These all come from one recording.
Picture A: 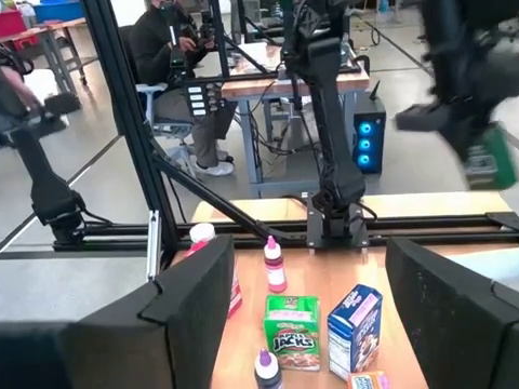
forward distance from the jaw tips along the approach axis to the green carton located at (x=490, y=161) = 31.0 centimetres
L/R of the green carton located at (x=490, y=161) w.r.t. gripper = right
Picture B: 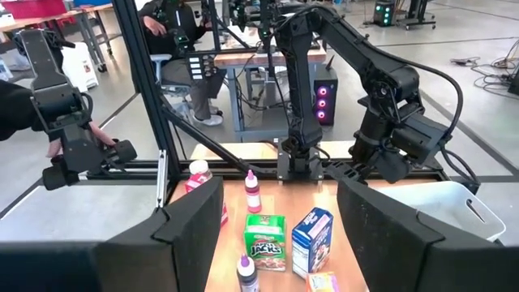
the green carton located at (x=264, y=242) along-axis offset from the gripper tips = 28.2 centimetres
